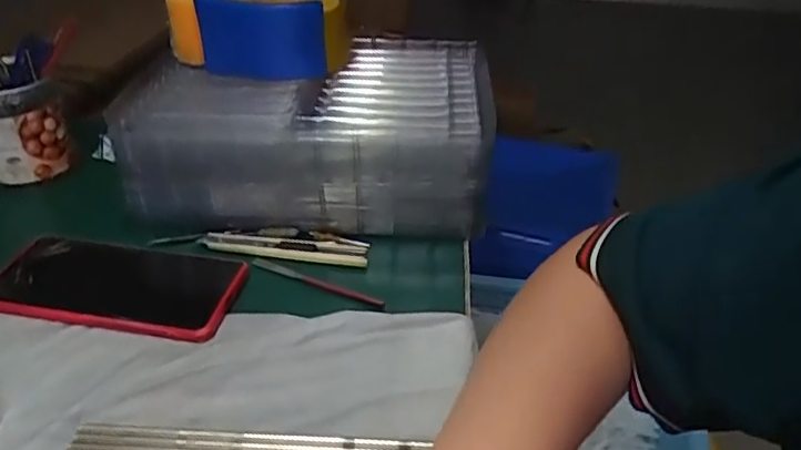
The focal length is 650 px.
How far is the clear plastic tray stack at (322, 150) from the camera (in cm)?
55.9
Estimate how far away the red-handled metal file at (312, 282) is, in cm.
47.2
